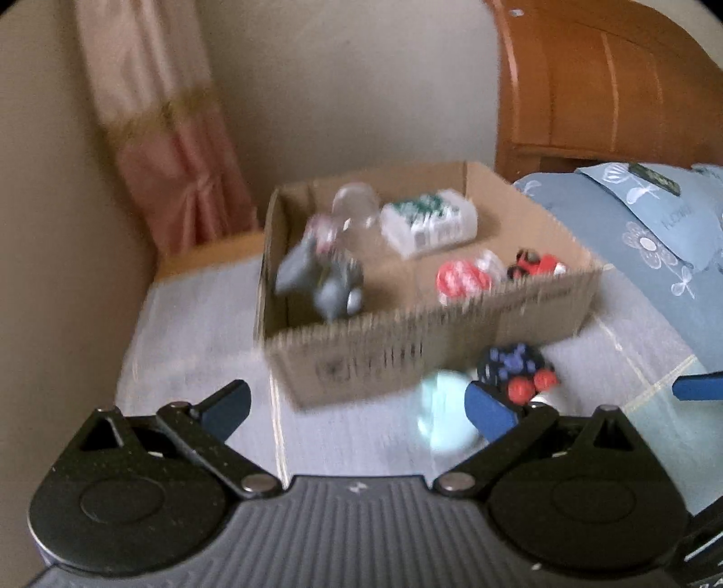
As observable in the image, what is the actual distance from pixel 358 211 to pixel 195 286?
20.4 cm

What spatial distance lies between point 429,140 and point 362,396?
855mm

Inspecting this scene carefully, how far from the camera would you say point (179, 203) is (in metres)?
0.58

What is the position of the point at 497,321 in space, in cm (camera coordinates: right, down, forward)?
(9.2, 1.1, 21.1)

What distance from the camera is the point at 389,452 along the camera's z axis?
0.21 metres

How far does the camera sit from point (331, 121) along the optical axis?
0.80 meters

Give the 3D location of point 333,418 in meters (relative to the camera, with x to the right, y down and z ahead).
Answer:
(-0.018, 0.080, 0.229)

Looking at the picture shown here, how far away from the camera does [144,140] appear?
1.498 ft

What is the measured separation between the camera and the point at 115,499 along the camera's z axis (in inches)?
1.66

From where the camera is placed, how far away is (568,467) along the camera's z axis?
0.06 m

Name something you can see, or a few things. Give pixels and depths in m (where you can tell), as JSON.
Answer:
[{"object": "pink curtain", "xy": [172, 136], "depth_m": 0.479}, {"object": "cardboard box", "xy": [407, 358], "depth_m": 0.215}, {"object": "wooden headboard", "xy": [601, 91], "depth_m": 0.597}, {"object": "grey toy", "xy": [326, 281], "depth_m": 0.242}, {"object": "clear glass", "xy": [357, 208]}, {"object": "green label", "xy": [429, 222], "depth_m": 0.307}]

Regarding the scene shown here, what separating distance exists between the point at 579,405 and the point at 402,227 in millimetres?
222

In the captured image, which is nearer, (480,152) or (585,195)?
(585,195)

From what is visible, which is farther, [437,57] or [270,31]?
[437,57]

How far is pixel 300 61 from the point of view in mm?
682

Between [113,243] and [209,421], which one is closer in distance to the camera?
[209,421]

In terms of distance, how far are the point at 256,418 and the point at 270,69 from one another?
0.83 m

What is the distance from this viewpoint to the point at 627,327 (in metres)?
0.25
